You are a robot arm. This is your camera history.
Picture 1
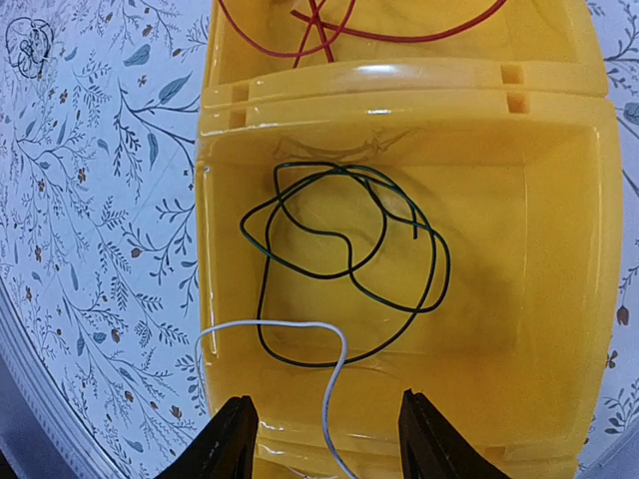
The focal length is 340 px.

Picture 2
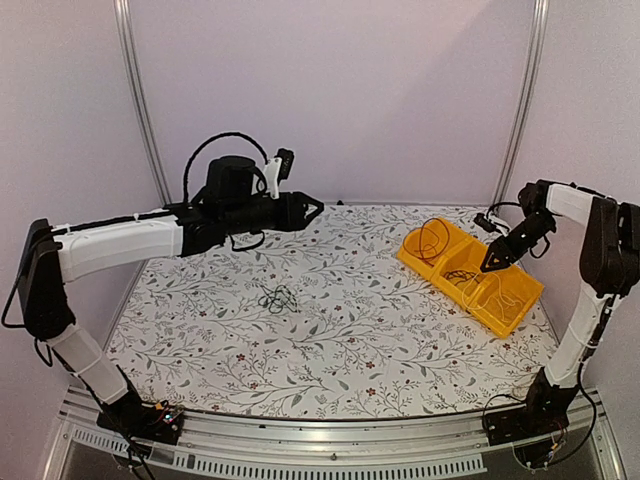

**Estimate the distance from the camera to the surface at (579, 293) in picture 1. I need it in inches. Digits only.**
3.4

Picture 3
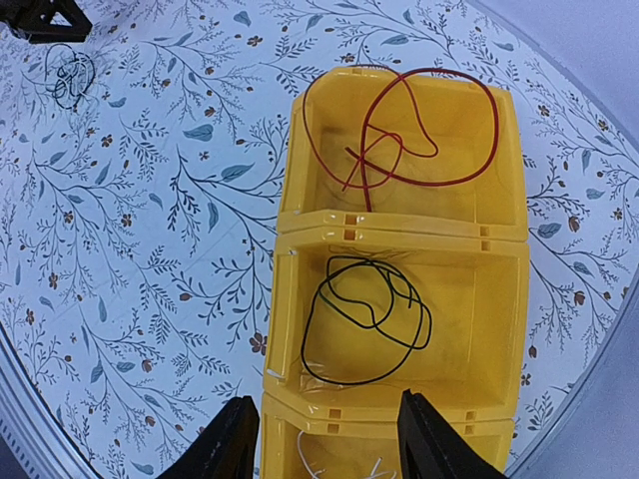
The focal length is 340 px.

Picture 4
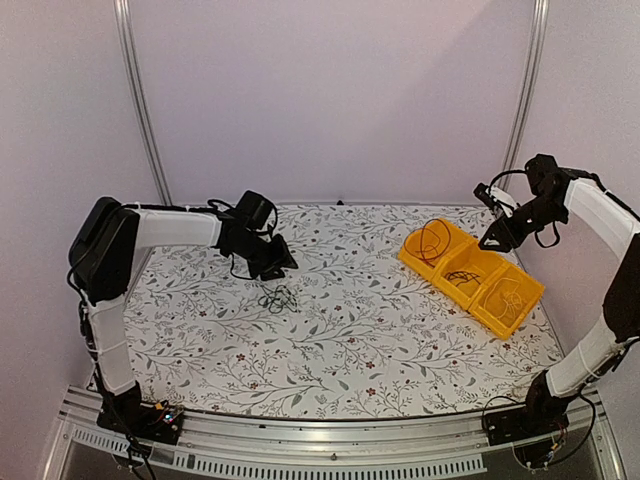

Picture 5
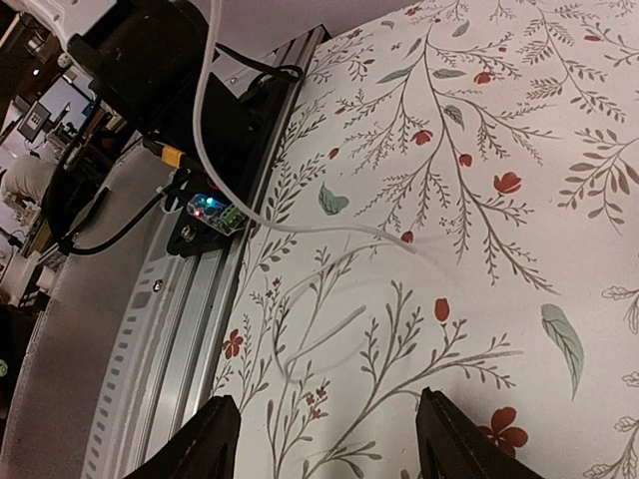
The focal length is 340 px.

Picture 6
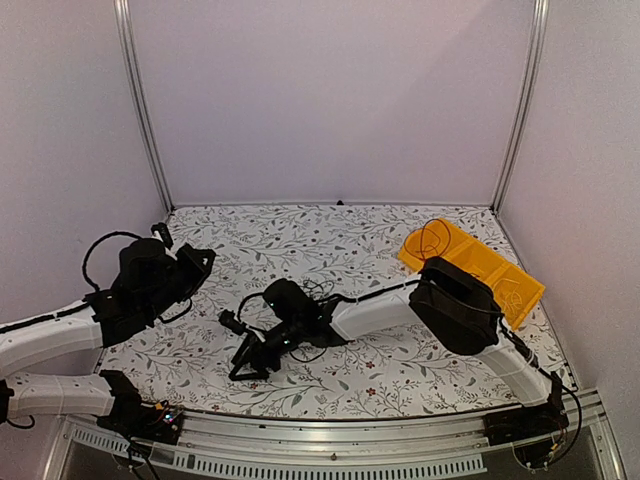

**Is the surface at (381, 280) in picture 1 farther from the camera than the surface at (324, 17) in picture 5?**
No.

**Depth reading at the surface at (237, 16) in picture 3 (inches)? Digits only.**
13.4

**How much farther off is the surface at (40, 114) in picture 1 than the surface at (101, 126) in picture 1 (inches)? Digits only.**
1.5

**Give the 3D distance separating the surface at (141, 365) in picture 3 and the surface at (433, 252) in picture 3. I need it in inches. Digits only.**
10.8

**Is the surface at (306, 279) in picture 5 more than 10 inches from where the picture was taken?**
No.

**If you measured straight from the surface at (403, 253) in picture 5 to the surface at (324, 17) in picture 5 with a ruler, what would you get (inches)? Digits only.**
14.2

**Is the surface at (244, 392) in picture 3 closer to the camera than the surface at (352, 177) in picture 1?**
No.

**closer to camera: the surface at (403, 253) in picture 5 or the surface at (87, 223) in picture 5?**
surface at (403, 253) in picture 5

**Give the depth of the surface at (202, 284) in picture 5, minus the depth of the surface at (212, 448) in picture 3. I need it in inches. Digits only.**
5.5

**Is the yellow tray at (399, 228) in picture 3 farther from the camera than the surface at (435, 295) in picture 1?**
Yes.

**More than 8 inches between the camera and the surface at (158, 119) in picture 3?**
Yes.

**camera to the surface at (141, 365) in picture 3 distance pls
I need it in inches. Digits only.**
10.9

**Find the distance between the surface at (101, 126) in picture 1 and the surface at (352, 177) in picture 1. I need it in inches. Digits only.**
8.8

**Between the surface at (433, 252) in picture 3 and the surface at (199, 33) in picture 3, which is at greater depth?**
surface at (199, 33) in picture 3

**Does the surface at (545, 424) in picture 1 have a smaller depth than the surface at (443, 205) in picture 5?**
Yes.

